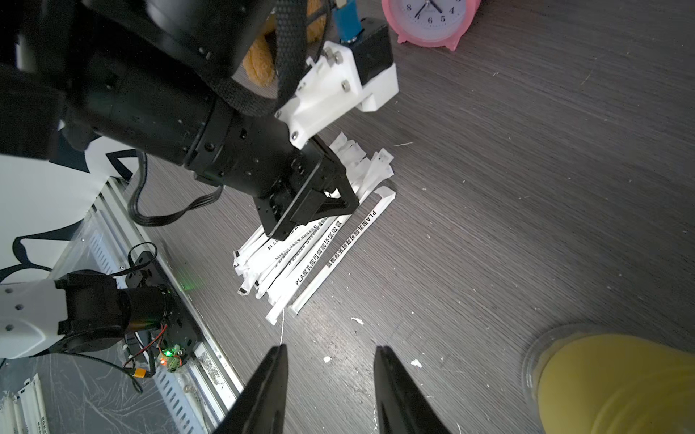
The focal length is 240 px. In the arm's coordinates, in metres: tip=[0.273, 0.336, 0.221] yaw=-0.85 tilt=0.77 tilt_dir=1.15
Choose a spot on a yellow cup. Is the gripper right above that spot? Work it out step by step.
Yellow cup: at (604, 383)
Spot straight below the gripper: (401, 304)
Error right in the image ≈ 0.127 m
Error up in the image ≈ -0.028 m
Image right, in the arm's axes = (cos(yaw), sin(yaw)) = (cos(-0.85), sin(-0.85)) = (0.660, -0.751)
Image up, in the arm's axes = (-sin(yaw), cos(yaw)) = (0.751, 0.660)
Move = error right × image right + error up × image up = 0.127 × (0.660, -0.751) + (-0.028) × (0.751, 0.660) = (0.063, -0.114) m
Target = tip + move = (0.273, 0.336) + (0.063, -0.114) = (0.336, 0.222) m
Length of the move = √(0.063² + (-0.114)²) = 0.130 m
Lined up (within 0.02 m)? 0.130 ≥ 0.02, so no
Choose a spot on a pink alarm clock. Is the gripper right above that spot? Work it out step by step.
Pink alarm clock: at (428, 23)
Spot straight below the gripper: (401, 304)
Error right in the image ≈ 0.052 m
Error up in the image ≈ 0.298 m
Image right, in the arm's axes = (cos(yaw), sin(yaw)) = (cos(-0.85), sin(-0.85)) = (0.660, -0.751)
Image up, in the arm's axes = (-sin(yaw), cos(yaw)) = (0.751, 0.660)
Move = error right × image right + error up × image up = 0.052 × (0.660, -0.751) + 0.298 × (0.751, 0.660) = (0.258, 0.158) m
Target = tip + move = (0.273, 0.336) + (0.258, 0.158) = (0.531, 0.494) m
Length of the move = √(0.258² + 0.158²) = 0.303 m
Lined up (within 0.02 m)? 0.303 ≥ 0.02, so no
